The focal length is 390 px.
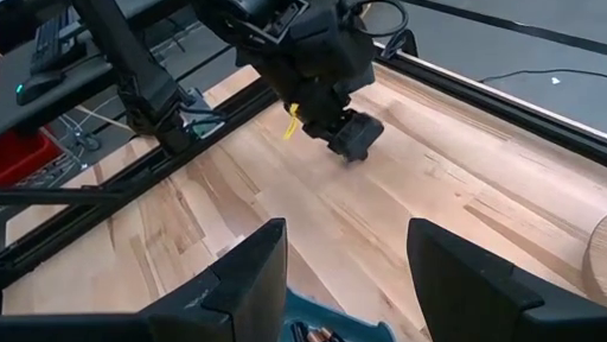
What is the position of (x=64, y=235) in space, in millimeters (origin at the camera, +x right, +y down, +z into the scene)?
(-393, 106, 645)

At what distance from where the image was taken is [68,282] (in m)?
0.59

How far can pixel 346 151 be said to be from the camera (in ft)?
1.62

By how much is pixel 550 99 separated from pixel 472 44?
60.1 centimetres

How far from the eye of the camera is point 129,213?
0.65m

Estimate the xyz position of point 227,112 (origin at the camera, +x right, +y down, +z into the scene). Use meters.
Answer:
(-0.142, -0.110, 0.726)

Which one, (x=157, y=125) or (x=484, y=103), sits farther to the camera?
(x=157, y=125)

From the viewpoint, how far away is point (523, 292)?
0.06m

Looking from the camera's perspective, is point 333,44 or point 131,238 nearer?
point 333,44

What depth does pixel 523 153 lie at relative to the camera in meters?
0.46

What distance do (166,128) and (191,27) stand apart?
3163mm

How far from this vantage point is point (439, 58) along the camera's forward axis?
2065 mm

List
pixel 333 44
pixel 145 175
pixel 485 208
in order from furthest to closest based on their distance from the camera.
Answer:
pixel 145 175 > pixel 485 208 > pixel 333 44

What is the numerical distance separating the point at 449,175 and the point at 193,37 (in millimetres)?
3297

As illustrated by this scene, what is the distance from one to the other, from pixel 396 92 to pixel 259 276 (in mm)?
588

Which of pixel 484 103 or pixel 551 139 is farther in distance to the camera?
pixel 484 103

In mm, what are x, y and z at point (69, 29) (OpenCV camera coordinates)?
(-654, -397, 1088)

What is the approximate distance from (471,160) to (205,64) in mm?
2738

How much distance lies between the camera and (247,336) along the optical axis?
66 mm

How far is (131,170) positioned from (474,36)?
2.02m

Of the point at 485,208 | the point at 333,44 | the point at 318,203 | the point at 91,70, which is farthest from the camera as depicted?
the point at 91,70

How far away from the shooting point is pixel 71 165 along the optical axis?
228.3 cm

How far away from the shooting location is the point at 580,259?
1.167ft
